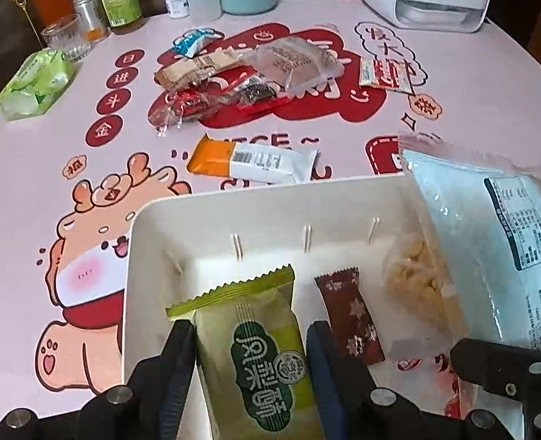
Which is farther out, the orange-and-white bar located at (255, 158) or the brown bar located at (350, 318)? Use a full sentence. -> Comparing the brown bar located at (350, 318) and the orange-and-white bar located at (255, 158), the more distant object is the orange-and-white bar.
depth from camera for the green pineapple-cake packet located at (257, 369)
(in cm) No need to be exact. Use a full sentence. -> The depth of the green pineapple-cake packet located at (257, 369) is 10 centimeters.
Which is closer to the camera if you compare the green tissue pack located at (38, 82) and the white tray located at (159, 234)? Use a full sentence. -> In the depth comparison of the green tissue pack located at (38, 82) and the white tray located at (159, 234), the closer one is the white tray.
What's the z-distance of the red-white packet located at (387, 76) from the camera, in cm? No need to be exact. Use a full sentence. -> In camera coordinates, the red-white packet located at (387, 76) has a depth of 44 centimeters.
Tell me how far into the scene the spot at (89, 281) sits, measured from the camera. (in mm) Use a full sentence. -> The depth of the spot at (89, 281) is 294 millimeters.
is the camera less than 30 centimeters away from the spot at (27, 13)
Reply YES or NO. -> NO.
